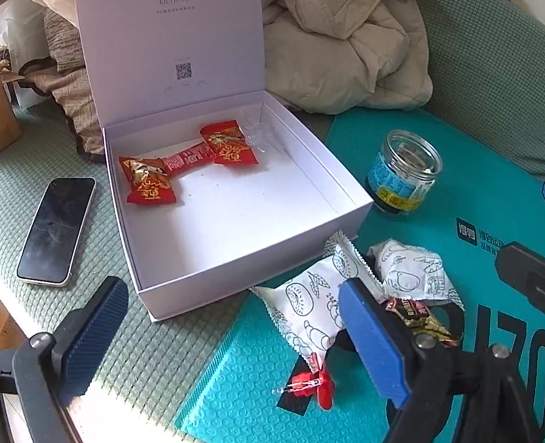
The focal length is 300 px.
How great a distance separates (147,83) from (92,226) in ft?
0.573

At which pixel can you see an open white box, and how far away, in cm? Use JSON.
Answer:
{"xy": [244, 234], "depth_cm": 29.9}

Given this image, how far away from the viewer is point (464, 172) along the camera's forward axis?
434 millimetres

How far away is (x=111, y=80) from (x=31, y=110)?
28.3 centimetres

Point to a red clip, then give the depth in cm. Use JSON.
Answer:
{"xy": [316, 383], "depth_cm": 19.9}

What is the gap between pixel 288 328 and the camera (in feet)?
0.759

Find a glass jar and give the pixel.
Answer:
(405,176)

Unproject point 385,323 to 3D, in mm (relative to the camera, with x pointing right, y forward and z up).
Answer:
(38, 88, -34)

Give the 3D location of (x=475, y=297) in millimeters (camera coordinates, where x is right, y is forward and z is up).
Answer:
(250, 290, -97)

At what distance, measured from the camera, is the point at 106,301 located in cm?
8.9

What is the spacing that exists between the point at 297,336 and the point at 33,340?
0.195 meters

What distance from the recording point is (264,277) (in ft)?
0.872

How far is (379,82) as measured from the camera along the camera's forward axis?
46.4 cm

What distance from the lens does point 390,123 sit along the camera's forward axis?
475 millimetres

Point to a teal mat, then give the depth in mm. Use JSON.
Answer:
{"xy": [292, 407], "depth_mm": 204}

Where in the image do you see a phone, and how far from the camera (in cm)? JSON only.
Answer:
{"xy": [56, 231], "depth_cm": 25.4}

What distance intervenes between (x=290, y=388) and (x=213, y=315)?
3.62 inches

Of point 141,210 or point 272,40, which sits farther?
point 272,40

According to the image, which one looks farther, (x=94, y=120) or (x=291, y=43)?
(x=291, y=43)

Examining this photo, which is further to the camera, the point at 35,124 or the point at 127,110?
the point at 35,124

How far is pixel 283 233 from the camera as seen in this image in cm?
30.5

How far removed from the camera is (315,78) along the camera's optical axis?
399mm
